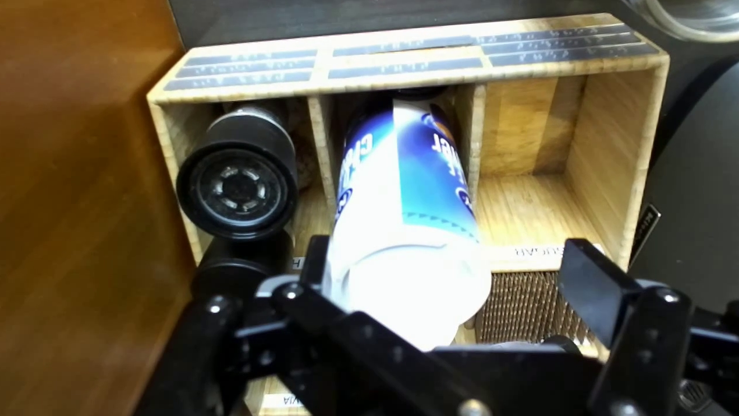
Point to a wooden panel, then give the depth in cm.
(84, 173), 21 centimetres
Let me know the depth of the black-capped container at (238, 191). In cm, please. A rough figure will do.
22 centimetres
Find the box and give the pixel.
(403, 63)
